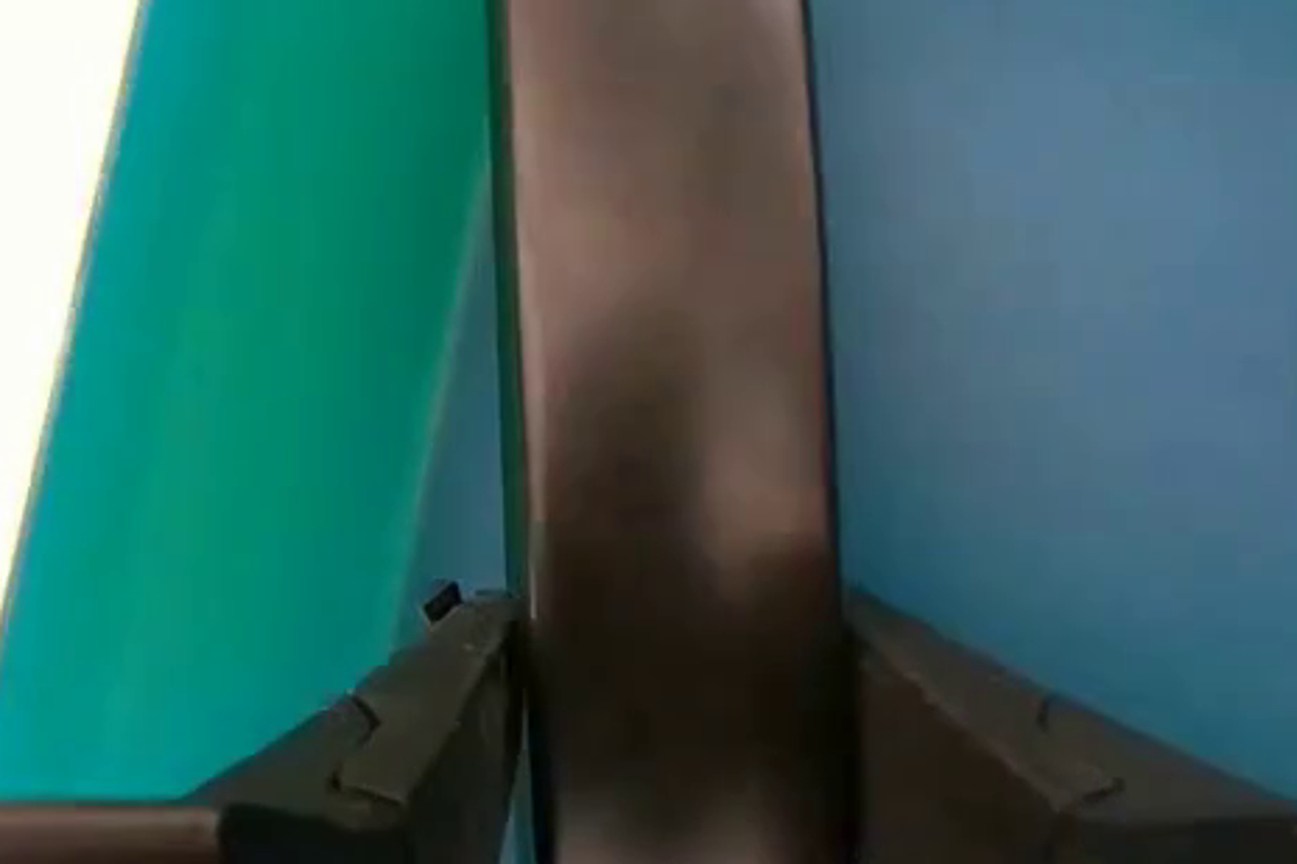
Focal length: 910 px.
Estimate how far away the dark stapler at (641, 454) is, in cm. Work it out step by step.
Physical size ≈ 3.0 cm
Edge pixels: (528, 461), (829, 443)
Apparent size = √((829 - 528)² + (461 - 443)²) = 302 px
Distance = focal length × physical size / apparent size = 910 × 3.0 / 302 = 9.0 cm
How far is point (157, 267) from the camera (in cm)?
10.7
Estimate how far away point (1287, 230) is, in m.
0.12
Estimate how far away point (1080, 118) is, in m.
0.13
